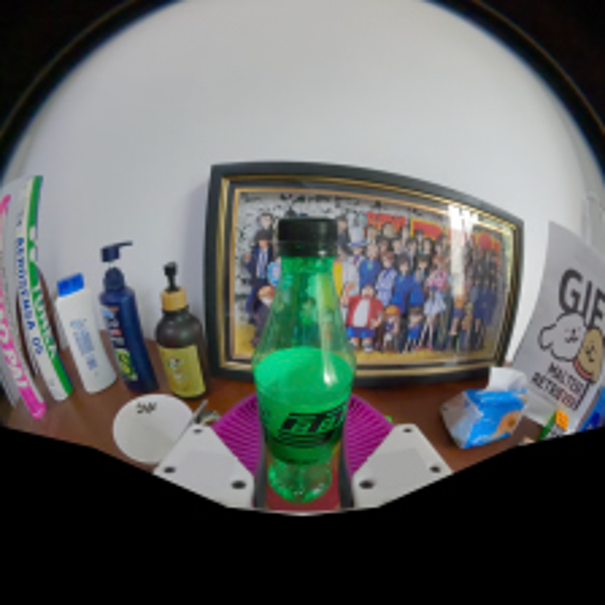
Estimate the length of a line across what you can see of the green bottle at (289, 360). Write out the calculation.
True size ≈ 4.5 cm
Opposite edges: (252, 360), (355, 360)
Size in pixels = 355 - 252 = 103 px
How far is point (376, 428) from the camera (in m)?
0.098
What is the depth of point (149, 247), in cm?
39.9
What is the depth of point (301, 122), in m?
0.328
